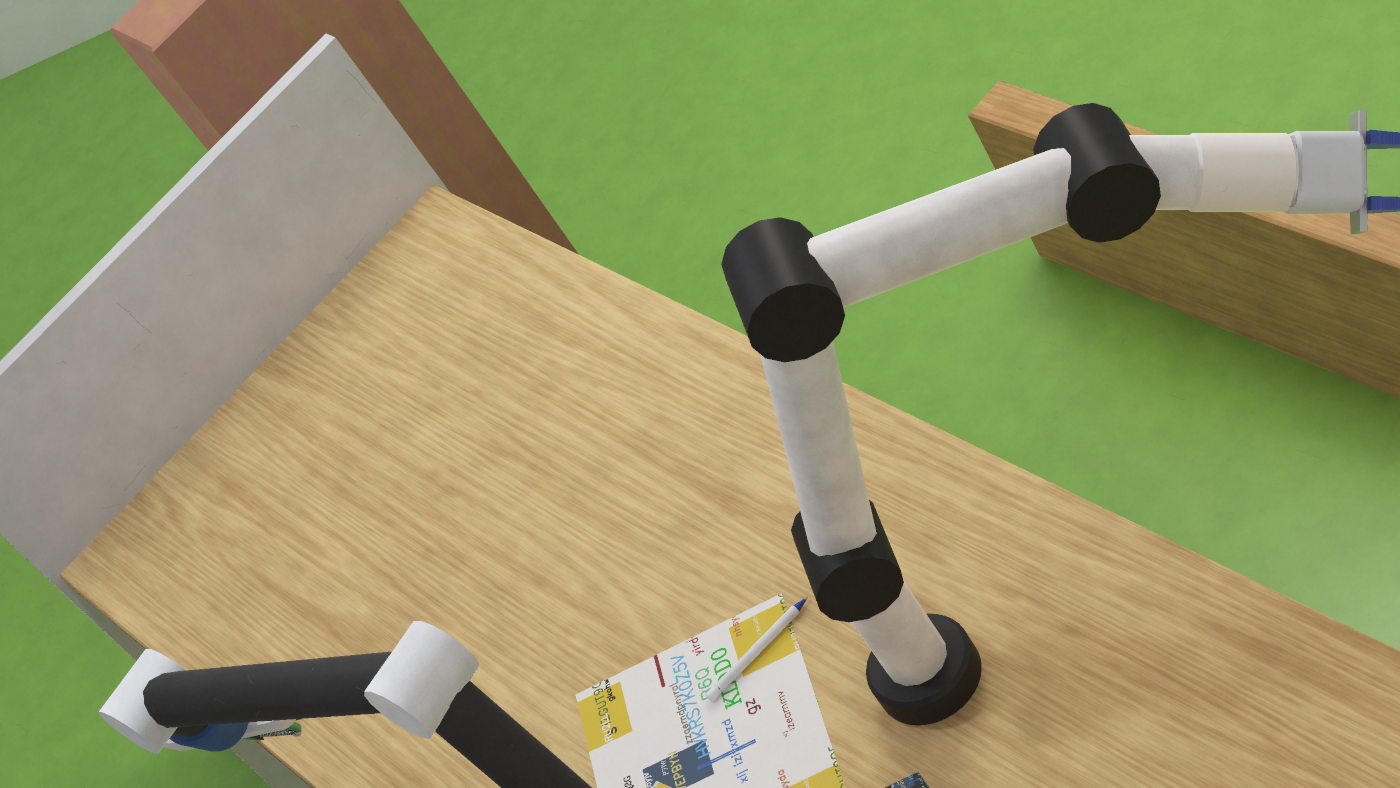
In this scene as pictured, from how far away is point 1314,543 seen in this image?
321.1cm

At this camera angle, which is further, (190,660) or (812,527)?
(190,660)

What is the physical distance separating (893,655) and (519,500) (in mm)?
561

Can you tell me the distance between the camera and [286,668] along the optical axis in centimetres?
185.1

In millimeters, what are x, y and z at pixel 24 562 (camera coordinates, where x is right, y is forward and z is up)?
(-1181, 4360, -295)

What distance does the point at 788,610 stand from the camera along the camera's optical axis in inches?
87.87

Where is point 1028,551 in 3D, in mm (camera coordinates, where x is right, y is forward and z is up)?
(286, 2168, -137)

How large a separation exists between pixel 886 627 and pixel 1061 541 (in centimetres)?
21.7

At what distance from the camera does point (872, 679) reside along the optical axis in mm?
2110

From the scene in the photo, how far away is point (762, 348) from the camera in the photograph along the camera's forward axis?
178.0 cm

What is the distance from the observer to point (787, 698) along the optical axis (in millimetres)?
2182

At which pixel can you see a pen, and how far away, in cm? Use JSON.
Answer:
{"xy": [755, 650], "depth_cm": 222.1}

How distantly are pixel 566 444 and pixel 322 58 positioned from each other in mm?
549

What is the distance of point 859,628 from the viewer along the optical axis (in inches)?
80.27

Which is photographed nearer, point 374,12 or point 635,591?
point 635,591

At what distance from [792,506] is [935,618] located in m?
0.25

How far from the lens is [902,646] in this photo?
6.719 ft

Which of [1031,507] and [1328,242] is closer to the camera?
[1031,507]
